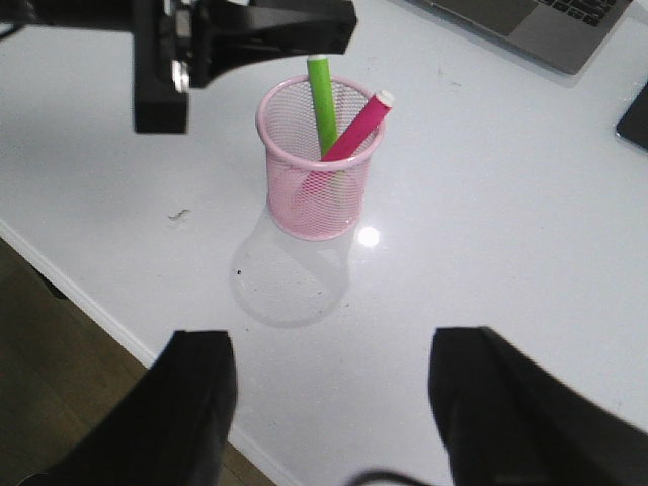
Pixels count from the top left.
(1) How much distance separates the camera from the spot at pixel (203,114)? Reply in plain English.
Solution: The camera sees the spot at pixel (203,114) at a depth of 47.9 cm.
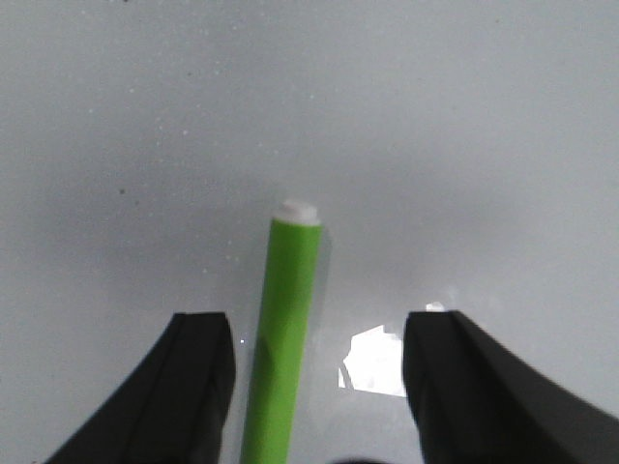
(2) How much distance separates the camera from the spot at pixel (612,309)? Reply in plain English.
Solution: The camera sees the spot at pixel (612,309) at a depth of 16.6 cm.
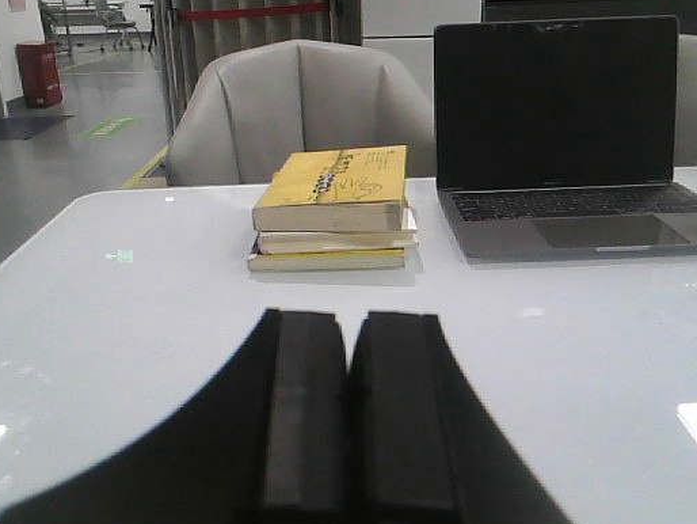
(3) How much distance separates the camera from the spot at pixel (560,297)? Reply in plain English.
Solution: The camera sees the spot at pixel (560,297) at a depth of 58.4 cm.
